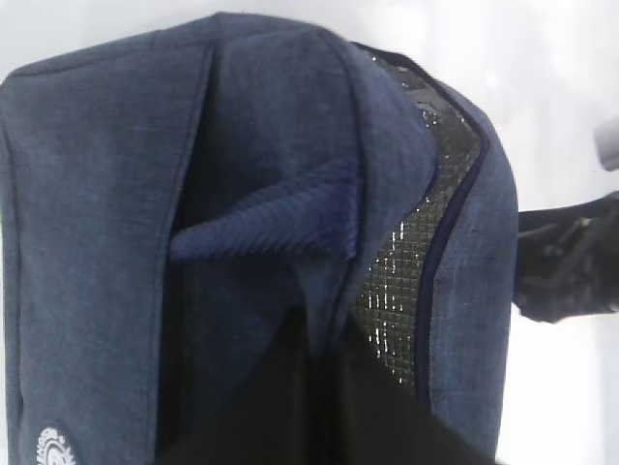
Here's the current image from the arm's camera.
1. Which one's nearer, the surface at (399,446) or the surface at (375,34)?
surface at (399,446)
2. Is it the surface at (22,53) or the surface at (232,421) that's closer to the camera?
surface at (232,421)
3. What's the camera's distance to the surface at (607,76)? Answer in centimeters. Digits only.
49.9
4. Does the camera see the surface at (81,25) from a shorter distance than the surface at (305,387)? Yes or no?
no
5. How far is the surface at (375,34) from the surface at (22,53)? Answer in centimeters. Digits only.
24.3
6. Please compute the straight-line distance between the surface at (399,446) and the surface at (305,387). Answer in centimeters. Digits only.
2.3
